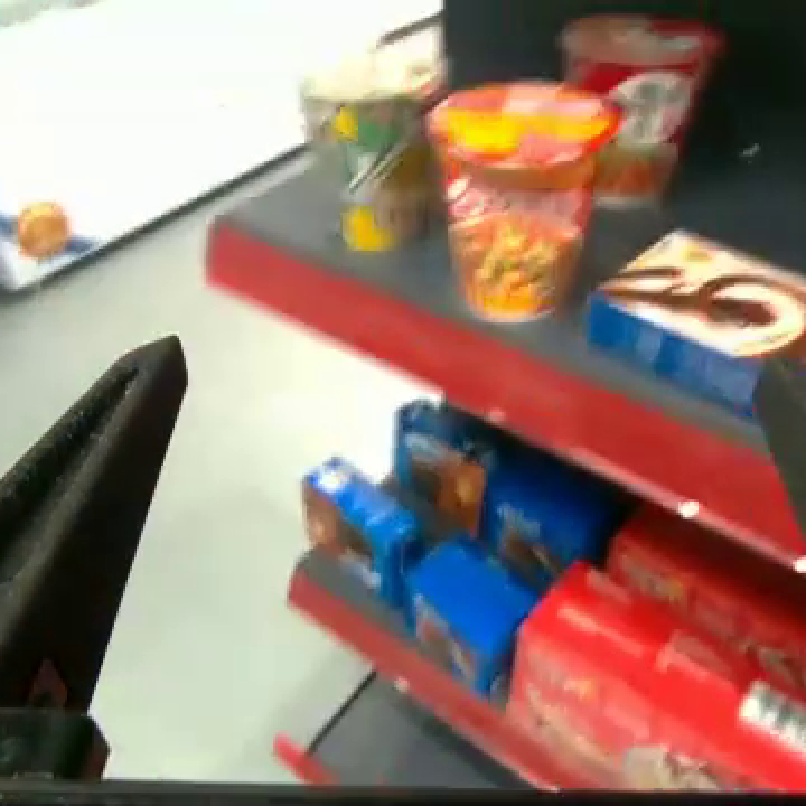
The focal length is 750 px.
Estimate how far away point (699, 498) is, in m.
0.356
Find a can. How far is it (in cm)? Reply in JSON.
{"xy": [363, 97], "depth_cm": 41.3}
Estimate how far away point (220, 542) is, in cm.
162.8
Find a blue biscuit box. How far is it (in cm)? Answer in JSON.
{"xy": [473, 603], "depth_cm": 68.1}
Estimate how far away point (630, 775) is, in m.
0.594
